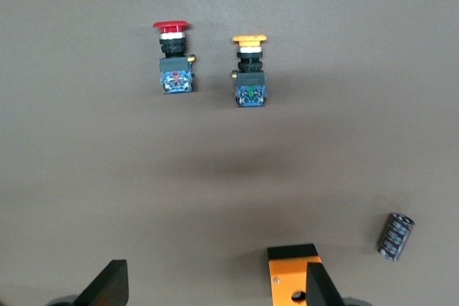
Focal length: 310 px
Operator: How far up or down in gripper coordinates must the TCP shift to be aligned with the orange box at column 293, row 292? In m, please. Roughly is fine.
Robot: For the arm to point straight at the orange box at column 293, row 292, its up/down shift in gripper coordinates is 0.15 metres down.
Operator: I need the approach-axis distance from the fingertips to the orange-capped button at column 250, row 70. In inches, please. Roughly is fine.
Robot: That'd be 8 inches.
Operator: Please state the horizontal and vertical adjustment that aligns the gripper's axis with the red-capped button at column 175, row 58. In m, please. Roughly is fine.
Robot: Aligning the claw with the red-capped button at column 175, row 58 in the end effector's frame takes 0.06 metres to the left and 0.15 metres up.
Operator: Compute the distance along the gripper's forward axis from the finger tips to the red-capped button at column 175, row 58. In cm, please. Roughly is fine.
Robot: Estimated 20 centimetres.
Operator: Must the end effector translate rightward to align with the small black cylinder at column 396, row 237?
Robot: yes
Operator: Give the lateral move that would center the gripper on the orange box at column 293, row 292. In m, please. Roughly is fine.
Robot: 0.08 metres to the right to line up with the orange box at column 293, row 292.
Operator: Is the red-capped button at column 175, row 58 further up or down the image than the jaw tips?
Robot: The red-capped button at column 175, row 58 is further up in the image.
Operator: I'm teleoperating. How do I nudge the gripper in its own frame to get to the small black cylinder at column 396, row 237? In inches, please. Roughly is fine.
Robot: The TCP reaches the small black cylinder at column 396, row 237 after a tool-frame translation of 9 inches to the right, 3 inches down and 10 inches forward.
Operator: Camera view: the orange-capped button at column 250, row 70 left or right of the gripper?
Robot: Right, judging by the image.
